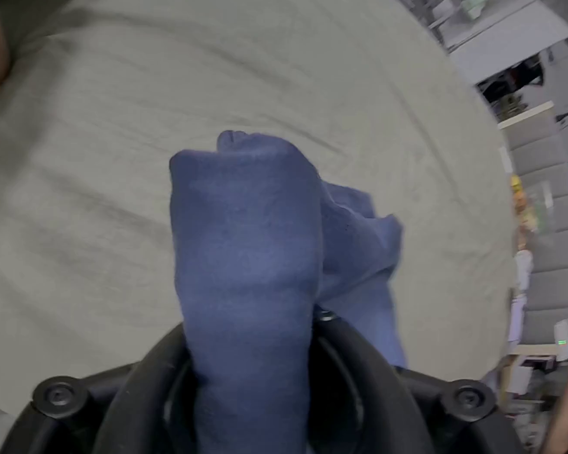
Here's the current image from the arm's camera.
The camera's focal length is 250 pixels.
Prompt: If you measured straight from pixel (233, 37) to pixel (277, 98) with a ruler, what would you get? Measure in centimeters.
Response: About 9.0 centimeters.

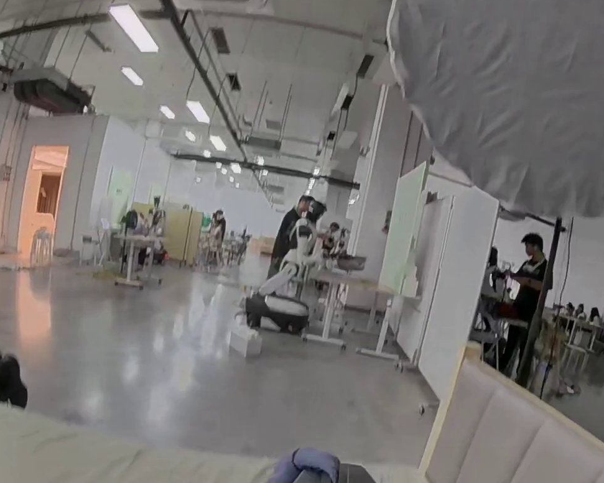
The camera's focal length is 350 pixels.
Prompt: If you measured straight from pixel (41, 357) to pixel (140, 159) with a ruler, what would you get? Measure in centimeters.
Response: About 593.6 centimeters.

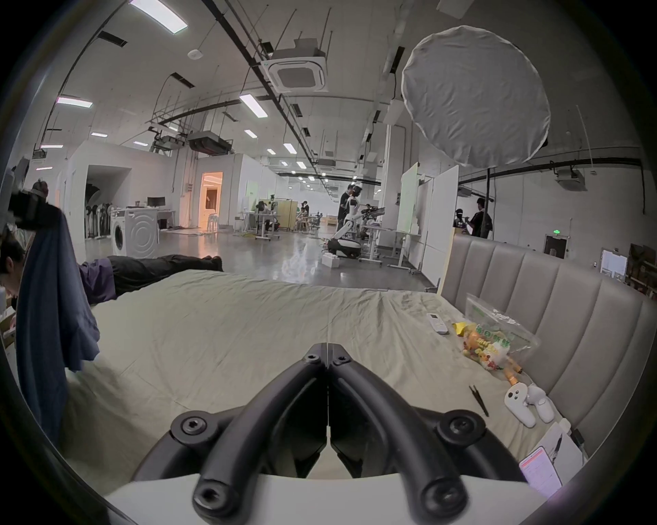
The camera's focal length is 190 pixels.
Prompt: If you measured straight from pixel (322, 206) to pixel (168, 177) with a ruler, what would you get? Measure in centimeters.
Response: About 620.9 centimeters.

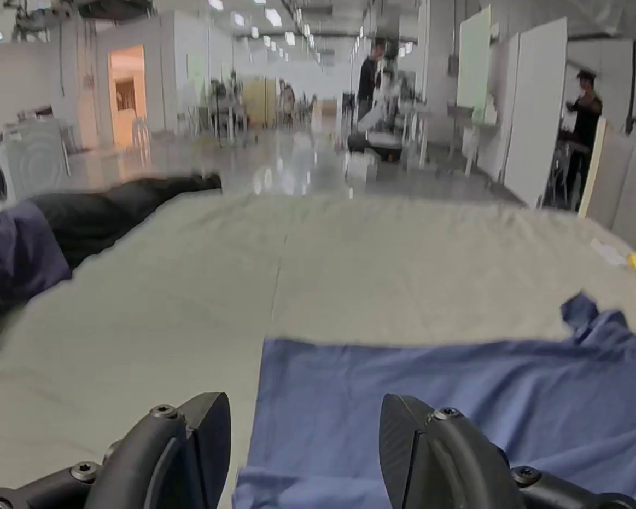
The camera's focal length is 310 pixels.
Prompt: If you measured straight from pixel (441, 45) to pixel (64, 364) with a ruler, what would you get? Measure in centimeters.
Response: About 619.8 centimeters.

